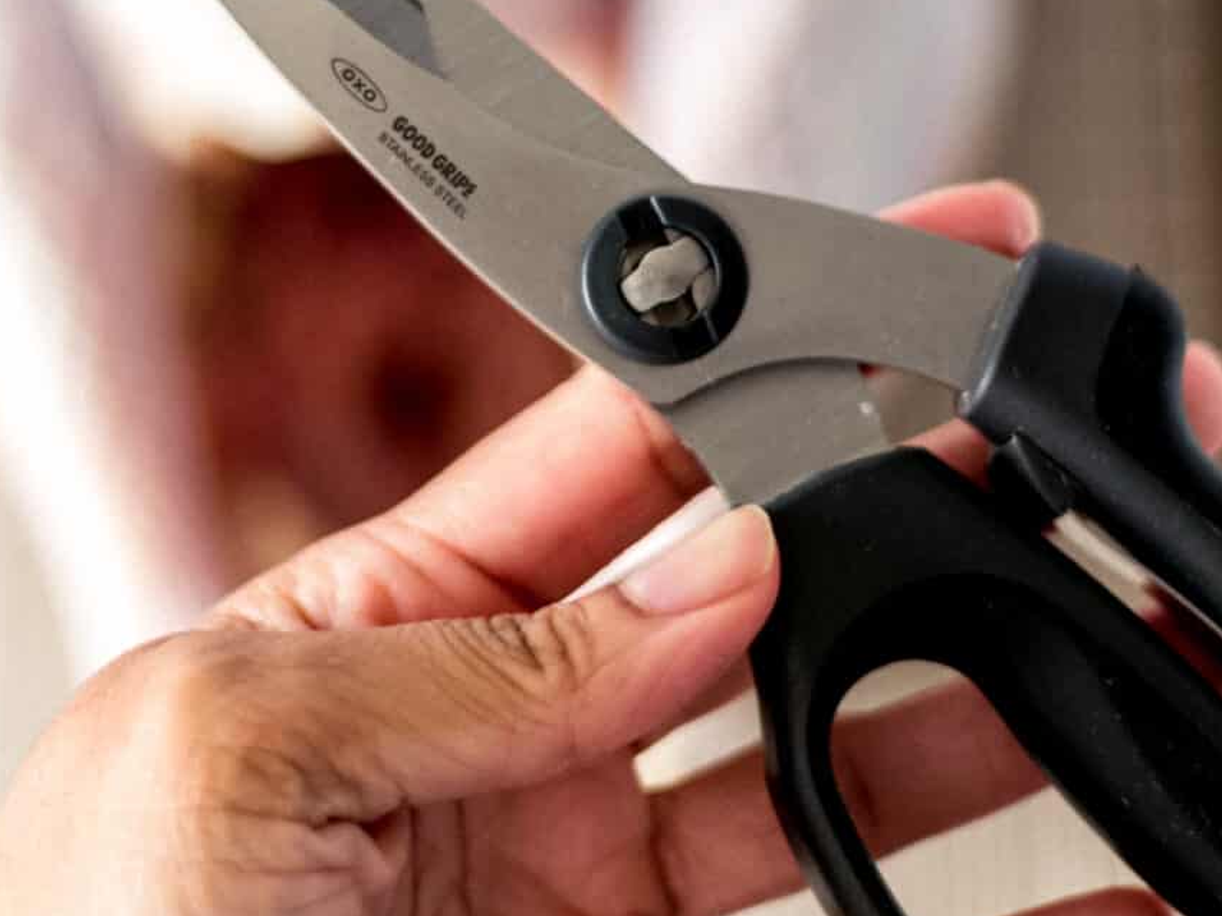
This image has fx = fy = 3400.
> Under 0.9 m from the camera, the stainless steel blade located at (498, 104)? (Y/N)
Y
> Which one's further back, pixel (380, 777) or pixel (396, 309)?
Pixel (396, 309)
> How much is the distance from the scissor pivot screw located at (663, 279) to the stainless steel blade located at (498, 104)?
0.029 m
